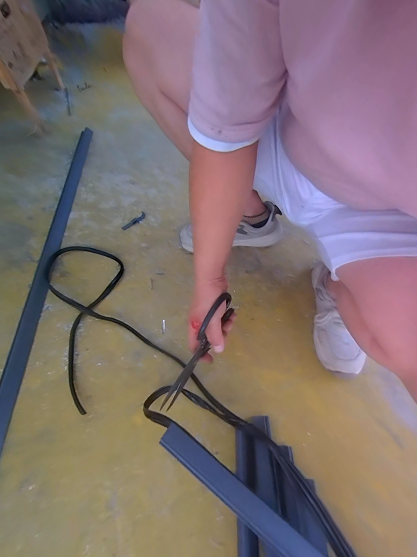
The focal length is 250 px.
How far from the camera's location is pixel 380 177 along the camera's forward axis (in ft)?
0.692

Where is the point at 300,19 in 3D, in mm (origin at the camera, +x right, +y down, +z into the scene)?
(64, -181, 173)

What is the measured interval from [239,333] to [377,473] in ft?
1.058

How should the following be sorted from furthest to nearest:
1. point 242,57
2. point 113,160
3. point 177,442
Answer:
point 113,160 → point 177,442 → point 242,57

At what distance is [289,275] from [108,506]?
559 mm

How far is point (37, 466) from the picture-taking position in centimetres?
41.2

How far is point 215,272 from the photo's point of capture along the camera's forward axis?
38.7cm

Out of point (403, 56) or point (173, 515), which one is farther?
point (173, 515)

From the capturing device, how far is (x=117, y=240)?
2.131 feet

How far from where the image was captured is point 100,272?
1.961ft

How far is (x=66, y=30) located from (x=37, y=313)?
154.0 cm

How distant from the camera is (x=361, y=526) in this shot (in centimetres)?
38.6

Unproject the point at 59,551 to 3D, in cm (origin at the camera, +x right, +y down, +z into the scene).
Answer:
(-21.6, 39.5, 35.9)

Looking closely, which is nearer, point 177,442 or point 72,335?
point 177,442

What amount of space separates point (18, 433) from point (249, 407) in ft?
1.353

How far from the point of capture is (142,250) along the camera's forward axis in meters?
0.641

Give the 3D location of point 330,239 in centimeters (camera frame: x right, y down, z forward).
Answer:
(17.5, -5.6, 35.6)

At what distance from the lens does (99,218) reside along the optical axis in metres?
0.698

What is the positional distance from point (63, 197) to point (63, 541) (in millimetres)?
754

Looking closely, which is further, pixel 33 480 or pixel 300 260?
pixel 300 260

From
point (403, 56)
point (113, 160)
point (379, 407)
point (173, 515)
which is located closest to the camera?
point (403, 56)

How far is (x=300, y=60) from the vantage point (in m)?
0.191

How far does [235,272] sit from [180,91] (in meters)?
0.377
